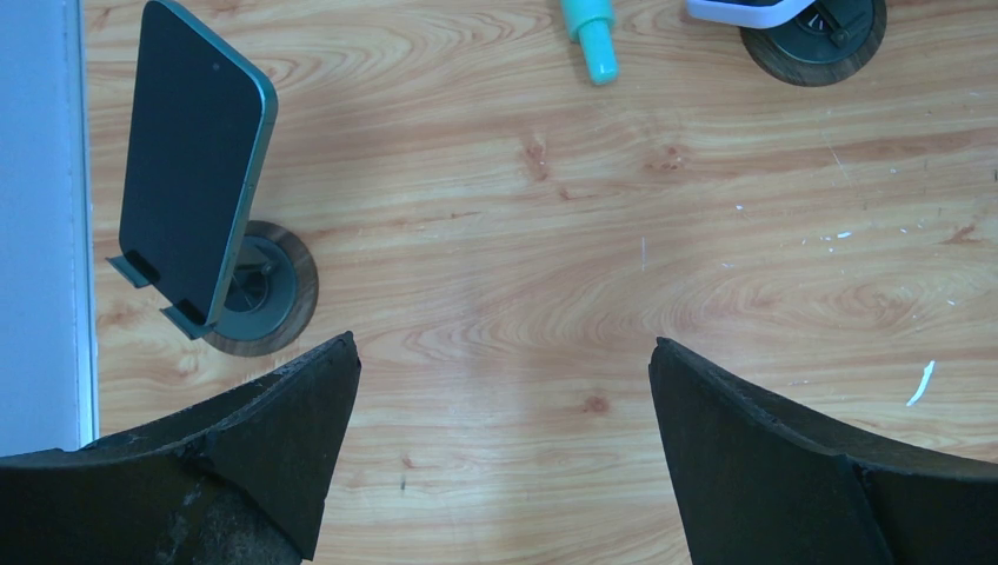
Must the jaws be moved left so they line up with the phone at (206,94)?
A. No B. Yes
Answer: B
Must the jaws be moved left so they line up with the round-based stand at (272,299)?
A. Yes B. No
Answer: A
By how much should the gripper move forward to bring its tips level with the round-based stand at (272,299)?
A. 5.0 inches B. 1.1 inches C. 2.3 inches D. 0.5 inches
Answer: A
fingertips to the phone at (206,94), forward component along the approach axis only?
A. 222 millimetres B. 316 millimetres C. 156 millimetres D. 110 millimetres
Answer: D
